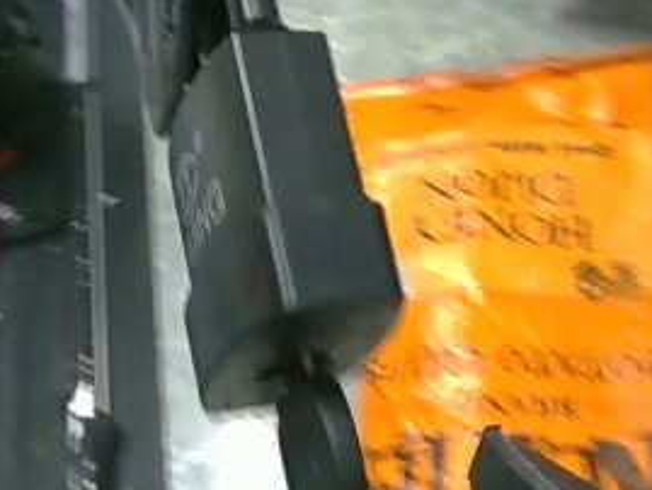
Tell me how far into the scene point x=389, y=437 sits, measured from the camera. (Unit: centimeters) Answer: 42.2 cm
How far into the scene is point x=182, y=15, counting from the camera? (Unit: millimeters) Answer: 183 mm
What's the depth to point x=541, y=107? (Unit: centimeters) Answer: 50.6 cm
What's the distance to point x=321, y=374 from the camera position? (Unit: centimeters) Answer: 14.8 cm
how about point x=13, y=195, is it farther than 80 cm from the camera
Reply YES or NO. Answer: NO
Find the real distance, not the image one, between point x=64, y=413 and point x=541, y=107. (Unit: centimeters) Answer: 29.7 cm
